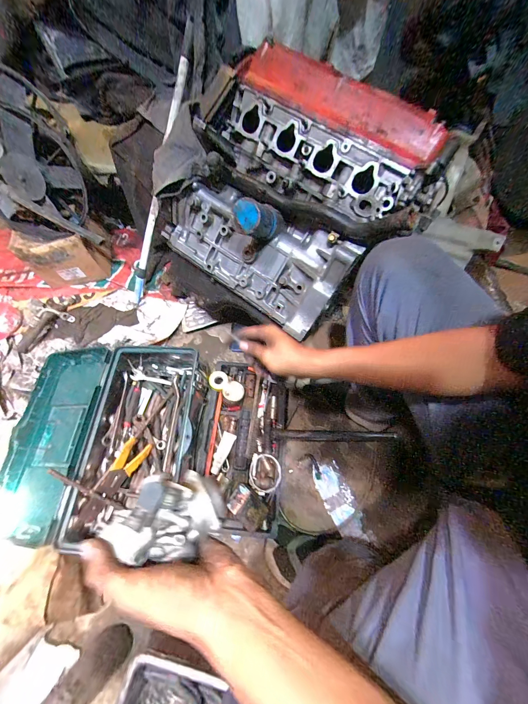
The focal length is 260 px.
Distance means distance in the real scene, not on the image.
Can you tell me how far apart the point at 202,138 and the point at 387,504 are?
3.071ft

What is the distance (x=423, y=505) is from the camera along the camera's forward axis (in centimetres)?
62.9

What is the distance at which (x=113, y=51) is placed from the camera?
0.766 meters

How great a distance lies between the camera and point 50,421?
709mm

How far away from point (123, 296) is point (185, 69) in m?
0.641

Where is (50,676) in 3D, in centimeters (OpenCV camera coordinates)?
(-42.7, 64.8, 52.0)

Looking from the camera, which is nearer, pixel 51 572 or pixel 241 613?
pixel 241 613

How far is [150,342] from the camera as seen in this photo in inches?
31.91

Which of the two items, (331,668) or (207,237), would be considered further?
(207,237)

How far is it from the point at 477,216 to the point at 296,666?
1277mm

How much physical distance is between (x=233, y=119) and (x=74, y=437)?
0.833 metres

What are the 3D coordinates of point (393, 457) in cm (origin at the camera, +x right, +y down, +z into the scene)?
(34.0, 27.6, 67.9)

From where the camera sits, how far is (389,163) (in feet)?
1.611

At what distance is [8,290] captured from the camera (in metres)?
0.927

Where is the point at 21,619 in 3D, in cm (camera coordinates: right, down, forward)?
(-41.6, 45.8, 44.6)

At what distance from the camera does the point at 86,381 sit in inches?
28.41

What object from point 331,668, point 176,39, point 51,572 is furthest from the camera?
point 176,39

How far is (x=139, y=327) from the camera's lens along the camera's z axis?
2.829ft

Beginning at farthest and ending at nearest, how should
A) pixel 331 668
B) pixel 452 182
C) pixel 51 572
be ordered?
pixel 452 182
pixel 51 572
pixel 331 668

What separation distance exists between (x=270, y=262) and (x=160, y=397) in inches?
18.19

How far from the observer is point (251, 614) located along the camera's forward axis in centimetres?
20.6

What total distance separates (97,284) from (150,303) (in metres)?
0.219

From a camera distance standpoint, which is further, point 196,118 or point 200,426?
point 200,426
